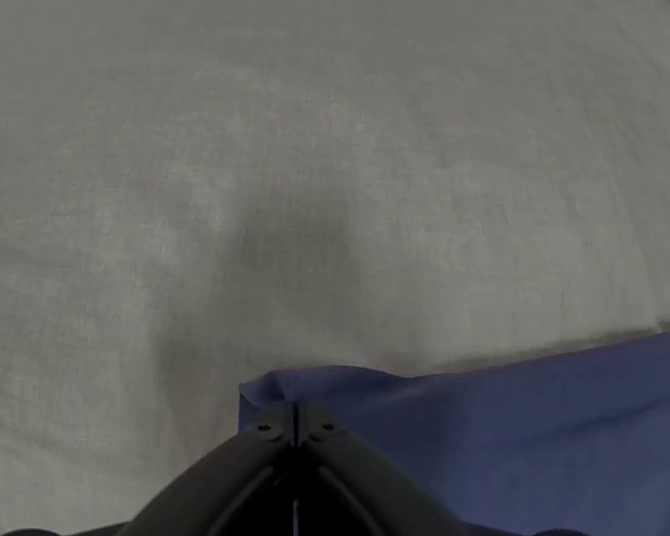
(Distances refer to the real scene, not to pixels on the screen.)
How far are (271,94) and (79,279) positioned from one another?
13.2cm

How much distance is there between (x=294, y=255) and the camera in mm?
147

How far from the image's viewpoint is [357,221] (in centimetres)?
15.6

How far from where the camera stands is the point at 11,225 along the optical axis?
141 millimetres

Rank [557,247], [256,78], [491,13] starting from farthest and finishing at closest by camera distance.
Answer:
[491,13]
[256,78]
[557,247]

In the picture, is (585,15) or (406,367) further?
(585,15)

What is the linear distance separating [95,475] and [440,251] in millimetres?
154

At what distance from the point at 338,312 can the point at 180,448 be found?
0.238 ft

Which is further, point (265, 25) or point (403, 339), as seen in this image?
point (265, 25)

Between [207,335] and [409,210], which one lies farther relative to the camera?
[409,210]

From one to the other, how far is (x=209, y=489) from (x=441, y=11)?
0.33 m

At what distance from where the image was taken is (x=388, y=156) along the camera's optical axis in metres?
0.17

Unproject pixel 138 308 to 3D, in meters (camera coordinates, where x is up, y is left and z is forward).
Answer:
(-0.016, 0.073, 0.132)

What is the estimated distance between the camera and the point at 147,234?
14.5 centimetres

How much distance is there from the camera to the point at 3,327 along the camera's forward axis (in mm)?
121

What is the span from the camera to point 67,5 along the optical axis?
0.813 ft

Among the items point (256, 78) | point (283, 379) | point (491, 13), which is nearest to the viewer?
point (283, 379)

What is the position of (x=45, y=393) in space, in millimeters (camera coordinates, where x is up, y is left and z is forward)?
(-50, 107, 113)

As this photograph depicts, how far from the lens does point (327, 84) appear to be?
0.640 feet

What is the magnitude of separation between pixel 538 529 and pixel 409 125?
0.19 m

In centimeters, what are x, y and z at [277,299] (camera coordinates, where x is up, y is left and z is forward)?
(-1.1, 2.1, 13.8)

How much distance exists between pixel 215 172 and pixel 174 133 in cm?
3.7

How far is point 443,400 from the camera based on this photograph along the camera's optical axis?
12.8 centimetres
